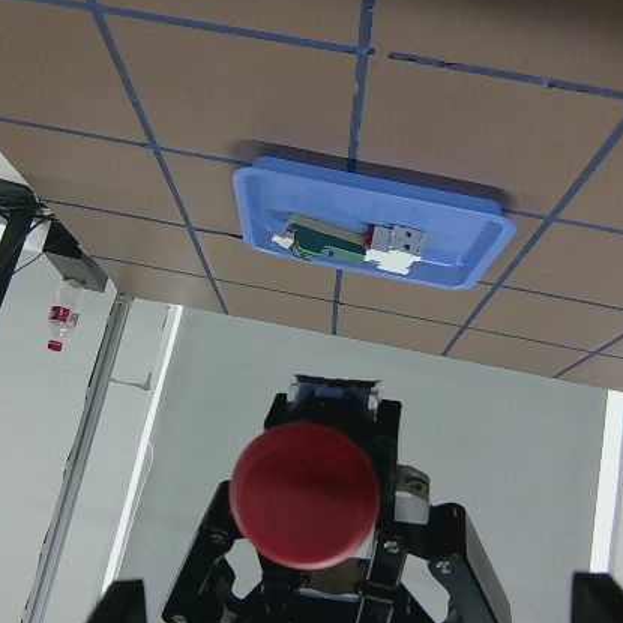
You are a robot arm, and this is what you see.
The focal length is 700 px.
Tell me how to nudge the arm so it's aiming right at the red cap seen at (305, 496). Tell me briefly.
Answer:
I'd say 0.4 inches left and 0.5 inches up.
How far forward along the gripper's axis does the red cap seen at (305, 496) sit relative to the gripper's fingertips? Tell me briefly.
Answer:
1.2 inches more.
